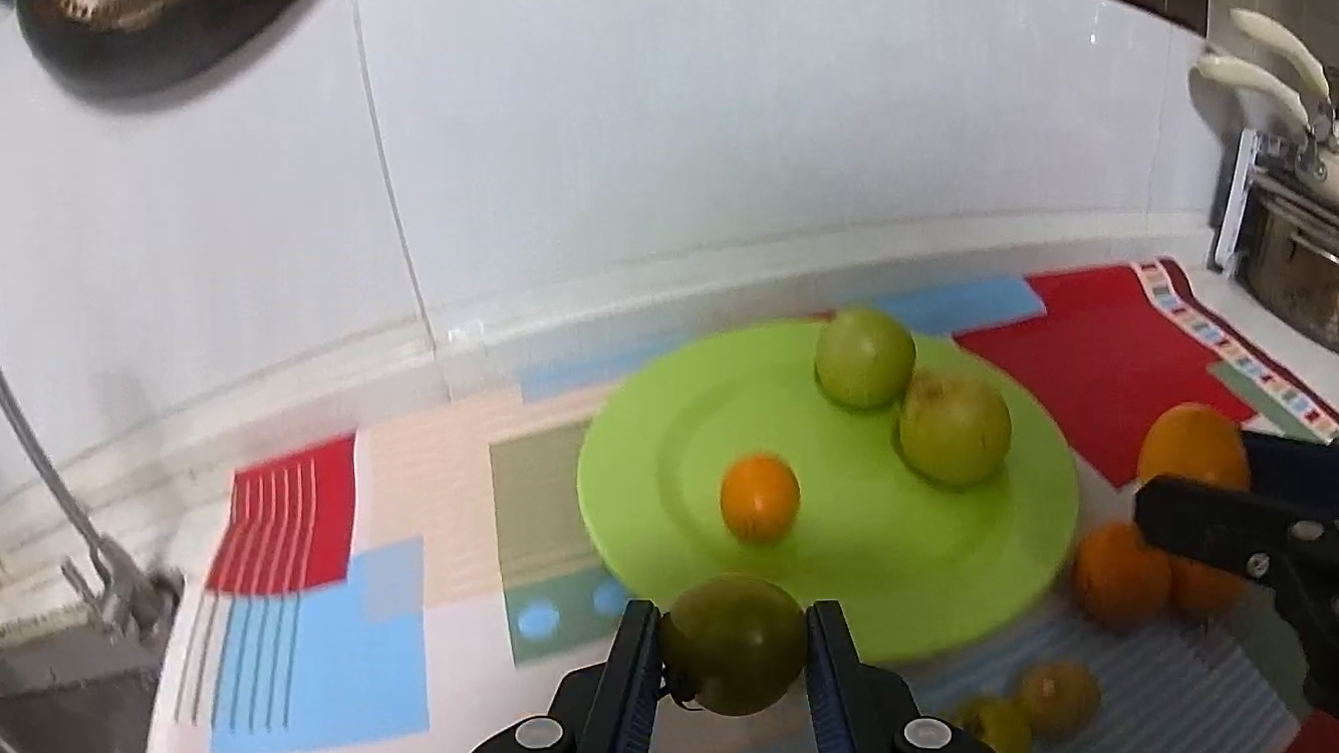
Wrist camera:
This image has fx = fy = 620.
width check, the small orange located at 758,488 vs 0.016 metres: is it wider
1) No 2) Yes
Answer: 2
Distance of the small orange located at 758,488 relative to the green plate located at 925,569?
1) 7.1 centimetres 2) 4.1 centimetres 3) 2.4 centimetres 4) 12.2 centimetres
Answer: 1
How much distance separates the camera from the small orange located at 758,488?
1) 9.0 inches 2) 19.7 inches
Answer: 1
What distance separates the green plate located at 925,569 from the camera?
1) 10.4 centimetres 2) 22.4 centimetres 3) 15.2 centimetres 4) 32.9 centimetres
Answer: 2
